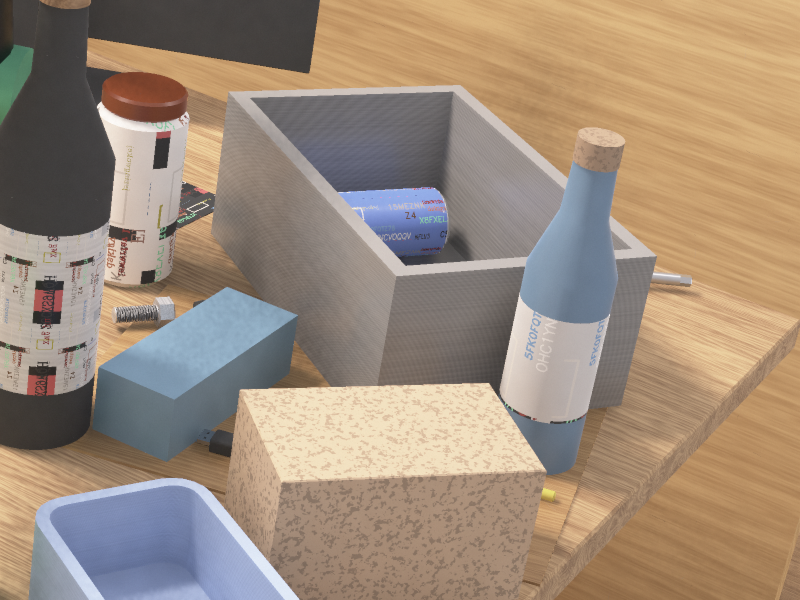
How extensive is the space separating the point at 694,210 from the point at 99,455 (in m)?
0.731

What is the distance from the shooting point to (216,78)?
1.995 meters

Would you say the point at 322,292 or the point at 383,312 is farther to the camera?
the point at 322,292

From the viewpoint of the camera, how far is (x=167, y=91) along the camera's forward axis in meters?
1.394

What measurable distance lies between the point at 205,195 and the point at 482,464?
1.814 ft

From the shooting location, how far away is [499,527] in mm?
1132

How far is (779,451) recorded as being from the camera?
181.3 centimetres

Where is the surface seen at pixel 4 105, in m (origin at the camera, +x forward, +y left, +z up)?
(1.441, 0.291, 0.143)

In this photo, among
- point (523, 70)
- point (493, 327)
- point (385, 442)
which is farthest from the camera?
point (523, 70)

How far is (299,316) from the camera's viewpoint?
1393 mm

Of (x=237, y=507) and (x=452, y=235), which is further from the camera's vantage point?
(x=452, y=235)

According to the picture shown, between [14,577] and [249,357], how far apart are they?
9.77 inches

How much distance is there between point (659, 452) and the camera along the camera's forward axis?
1348 mm

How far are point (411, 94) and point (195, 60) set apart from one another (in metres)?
0.517

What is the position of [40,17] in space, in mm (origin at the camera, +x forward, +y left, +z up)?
(1125, 207, 162)

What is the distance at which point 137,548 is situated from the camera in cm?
112.6

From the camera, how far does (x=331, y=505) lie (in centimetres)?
108.7
